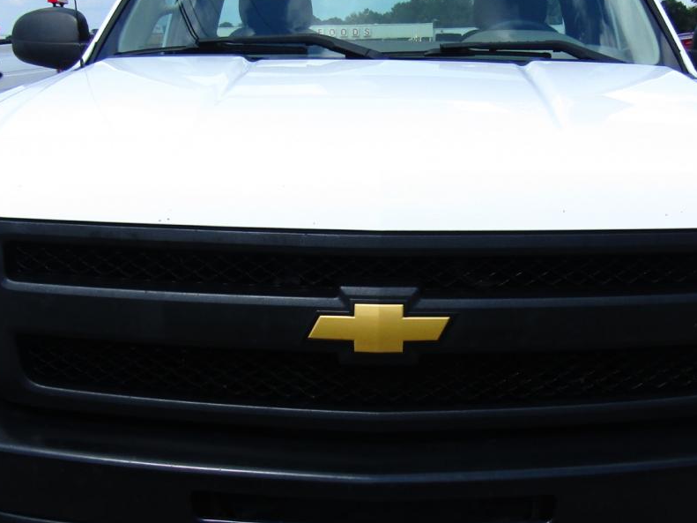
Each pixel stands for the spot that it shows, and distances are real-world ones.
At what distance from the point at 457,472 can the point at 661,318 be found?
0.47 m

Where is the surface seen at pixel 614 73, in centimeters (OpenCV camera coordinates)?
(71, -50, 254)

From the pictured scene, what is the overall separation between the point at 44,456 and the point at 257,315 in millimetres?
490

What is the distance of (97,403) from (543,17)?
6.27 feet

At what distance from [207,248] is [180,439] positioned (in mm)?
371

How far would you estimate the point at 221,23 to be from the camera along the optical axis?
3167mm

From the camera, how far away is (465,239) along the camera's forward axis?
1680 mm

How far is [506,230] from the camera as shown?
1686 mm

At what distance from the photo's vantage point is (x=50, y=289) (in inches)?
70.6

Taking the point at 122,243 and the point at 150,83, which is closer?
the point at 122,243

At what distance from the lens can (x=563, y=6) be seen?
10.1 feet

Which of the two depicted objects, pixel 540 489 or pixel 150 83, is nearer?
pixel 540 489

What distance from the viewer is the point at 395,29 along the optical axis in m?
3.07

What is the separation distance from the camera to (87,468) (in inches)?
69.6

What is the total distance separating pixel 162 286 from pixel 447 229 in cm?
53

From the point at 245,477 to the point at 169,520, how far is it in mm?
176

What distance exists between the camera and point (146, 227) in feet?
5.72

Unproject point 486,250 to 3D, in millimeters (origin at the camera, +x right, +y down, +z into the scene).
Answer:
(247, -20, 1684)

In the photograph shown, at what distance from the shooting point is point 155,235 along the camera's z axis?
1737 mm

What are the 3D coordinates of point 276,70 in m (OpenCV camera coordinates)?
(-0.18, -0.49, 2.51)
